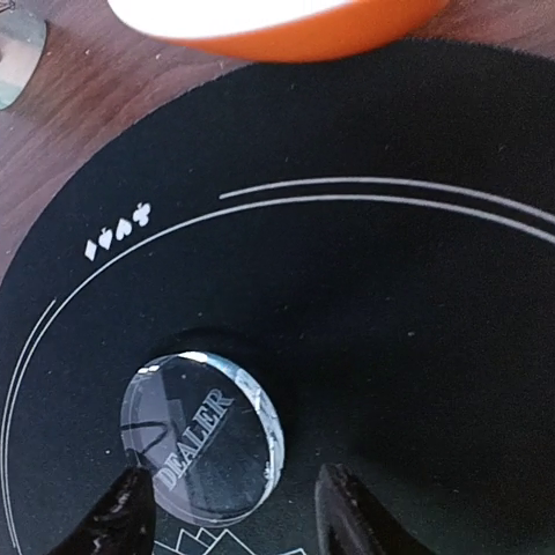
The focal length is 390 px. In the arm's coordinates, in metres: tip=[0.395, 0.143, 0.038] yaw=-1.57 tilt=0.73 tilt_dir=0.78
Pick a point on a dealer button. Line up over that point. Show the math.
Dealer button: at (201, 444)
Where the gripper would land: (268, 461)
Error right in the image ~ -0.023 m
Error up in the image ~ 0.002 m
Image right, in the arm's axes = (cos(yaw), sin(yaw)) = (cos(-1.57), sin(-1.57)) = (0.001, -1.000)
Image up, in the arm's axes = (-sin(yaw), cos(yaw)) = (1.000, 0.001)
Move = error right * image right + error up * image up = -0.023 * (0.001, -1.000) + 0.002 * (1.000, 0.001) = (0.002, 0.023) m
Target = tip + move = (0.395, 0.143) + (0.002, 0.023) = (0.397, 0.166) m
Length of the move = sqrt(0.002**2 + 0.023**2) = 0.023 m
Already lined up (within 0.02 m)? 0.023 >= 0.02, so no
